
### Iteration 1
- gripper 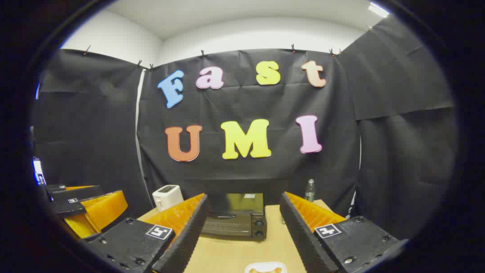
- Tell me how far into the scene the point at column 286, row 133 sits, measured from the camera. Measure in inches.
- 40 inches
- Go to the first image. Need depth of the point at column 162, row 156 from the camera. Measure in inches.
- 40 inches
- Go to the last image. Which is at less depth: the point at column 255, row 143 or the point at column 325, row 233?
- The point at column 325, row 233

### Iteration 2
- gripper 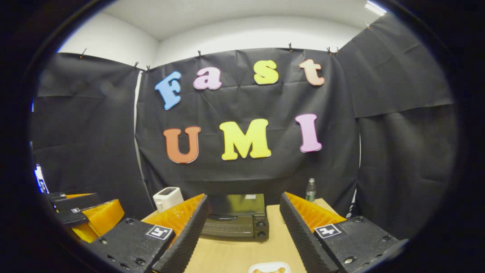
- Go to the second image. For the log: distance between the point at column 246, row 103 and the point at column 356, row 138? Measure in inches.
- 37 inches
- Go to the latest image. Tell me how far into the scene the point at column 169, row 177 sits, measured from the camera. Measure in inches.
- 39 inches
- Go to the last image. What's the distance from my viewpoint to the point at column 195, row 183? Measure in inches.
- 39 inches
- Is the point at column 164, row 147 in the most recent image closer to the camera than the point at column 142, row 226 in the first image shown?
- Nope
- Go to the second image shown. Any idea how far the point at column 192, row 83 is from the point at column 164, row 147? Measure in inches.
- 25 inches
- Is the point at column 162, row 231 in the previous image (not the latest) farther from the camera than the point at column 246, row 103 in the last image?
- Nope
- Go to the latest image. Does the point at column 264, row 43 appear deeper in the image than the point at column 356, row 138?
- Yep
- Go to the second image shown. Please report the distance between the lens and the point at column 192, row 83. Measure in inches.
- 41 inches
